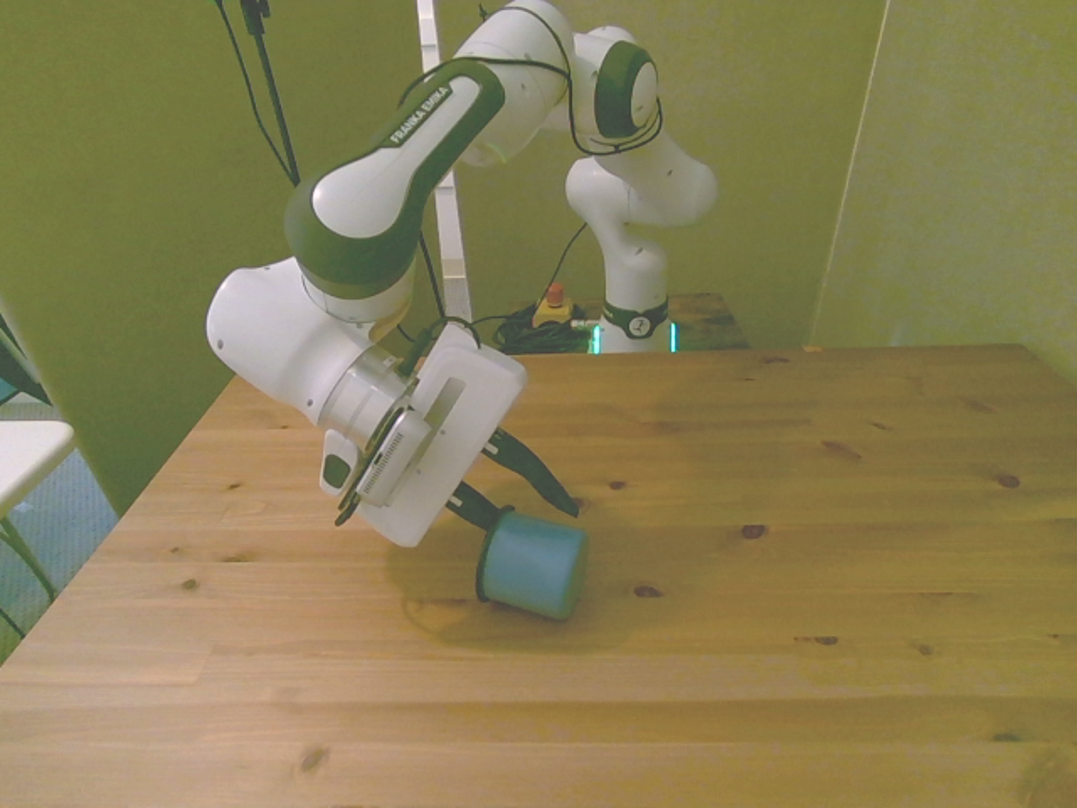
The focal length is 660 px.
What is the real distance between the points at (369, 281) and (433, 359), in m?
0.08
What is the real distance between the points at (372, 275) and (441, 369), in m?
0.09
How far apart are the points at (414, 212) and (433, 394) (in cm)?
14.3
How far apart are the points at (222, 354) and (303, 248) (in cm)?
12.5
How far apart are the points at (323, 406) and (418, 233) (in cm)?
16.0
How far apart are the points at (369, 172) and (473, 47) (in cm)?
22.9
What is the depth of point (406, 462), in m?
0.57
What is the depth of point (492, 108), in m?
0.60
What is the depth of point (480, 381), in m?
0.53
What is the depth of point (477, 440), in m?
0.55
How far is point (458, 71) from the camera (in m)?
0.57
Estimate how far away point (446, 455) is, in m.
0.55
